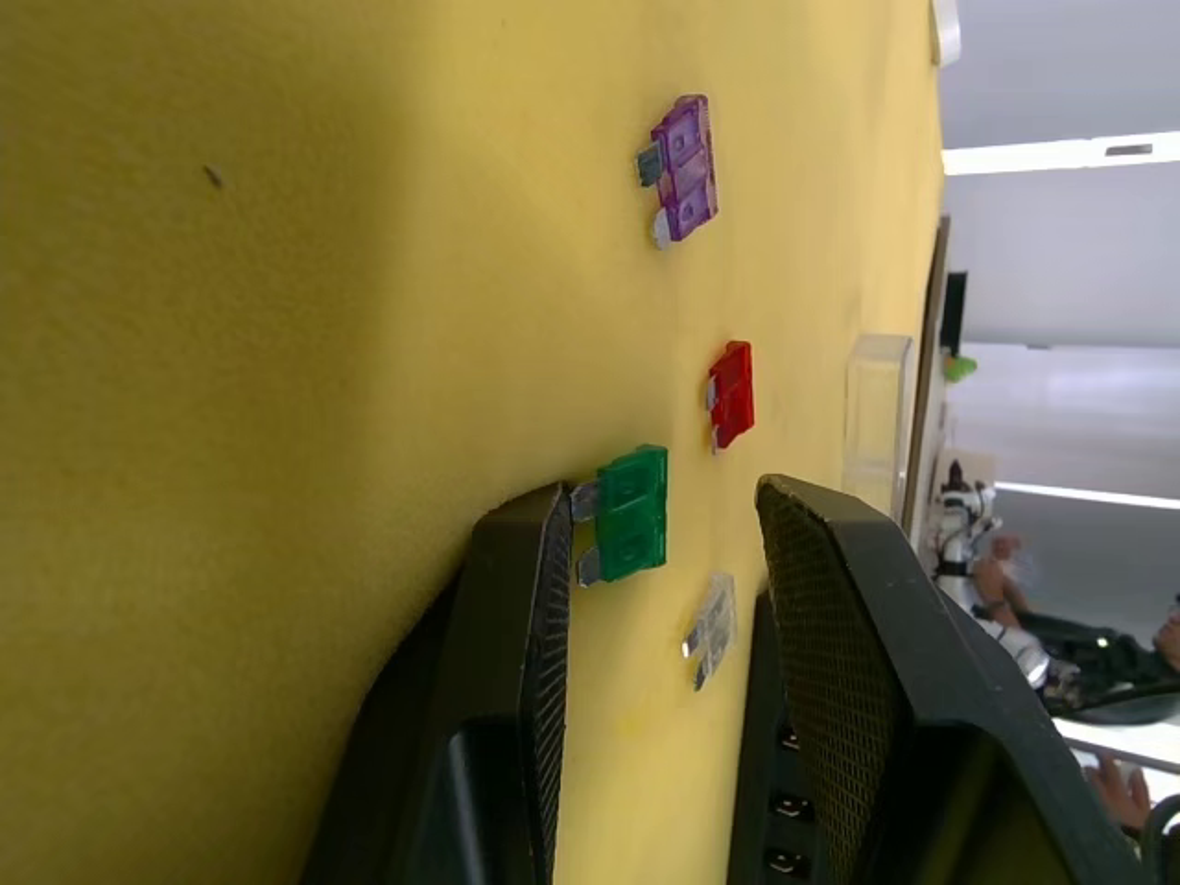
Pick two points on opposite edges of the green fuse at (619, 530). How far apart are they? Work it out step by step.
Real span ≈ 1.8 cm
Edges: (619, 458), (619, 578)
Apparent span = 578 - 458 = 120 px
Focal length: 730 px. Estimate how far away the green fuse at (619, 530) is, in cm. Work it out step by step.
Distance from the camera = focal length * real span / apparent span = 730 * 1.8 / 120 = 10.9 cm
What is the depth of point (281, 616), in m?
0.06
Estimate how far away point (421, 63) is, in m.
0.07
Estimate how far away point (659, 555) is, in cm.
10.9
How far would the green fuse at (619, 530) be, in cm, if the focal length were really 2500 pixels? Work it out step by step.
Distance from the camera = focal length * real span / apparent span = 2500 * 1.8 / 120 = 37.5 cm
